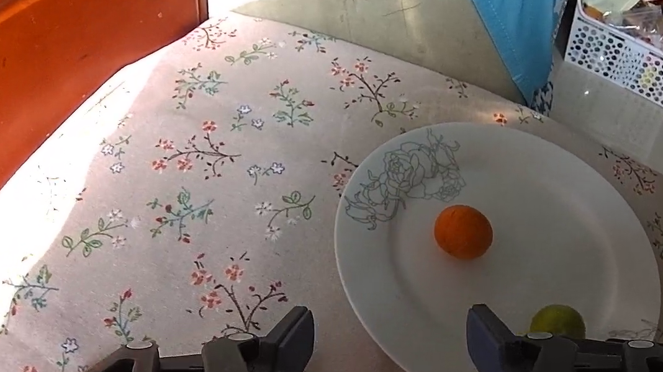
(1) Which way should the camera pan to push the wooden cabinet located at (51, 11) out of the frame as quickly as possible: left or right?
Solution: Right
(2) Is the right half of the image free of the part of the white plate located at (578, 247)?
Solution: No
